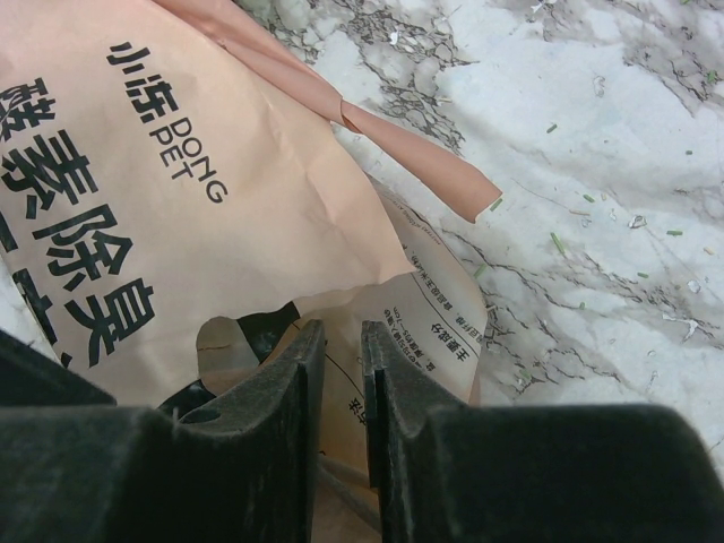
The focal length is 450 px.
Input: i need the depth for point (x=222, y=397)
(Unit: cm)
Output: About 8 centimetres.
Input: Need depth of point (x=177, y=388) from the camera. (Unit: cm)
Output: About 12 centimetres.
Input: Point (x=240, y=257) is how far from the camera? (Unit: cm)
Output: About 14 centimetres.
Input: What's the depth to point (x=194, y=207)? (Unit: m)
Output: About 0.14 metres.
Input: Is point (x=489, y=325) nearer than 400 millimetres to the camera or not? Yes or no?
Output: Yes.
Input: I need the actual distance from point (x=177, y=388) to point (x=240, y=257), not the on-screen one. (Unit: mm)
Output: About 42 millimetres.
